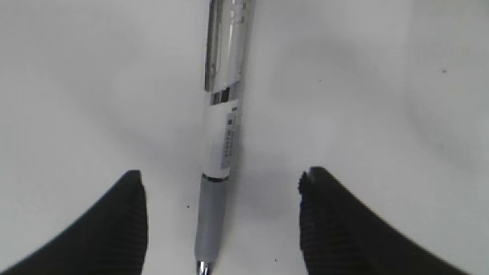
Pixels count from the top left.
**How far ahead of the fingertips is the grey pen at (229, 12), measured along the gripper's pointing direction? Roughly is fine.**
6 cm

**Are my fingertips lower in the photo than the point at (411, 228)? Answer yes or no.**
No

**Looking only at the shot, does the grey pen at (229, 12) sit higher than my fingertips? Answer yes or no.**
Yes

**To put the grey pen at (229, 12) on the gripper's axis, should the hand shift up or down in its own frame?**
Up

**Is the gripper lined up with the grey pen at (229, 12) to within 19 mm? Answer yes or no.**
No

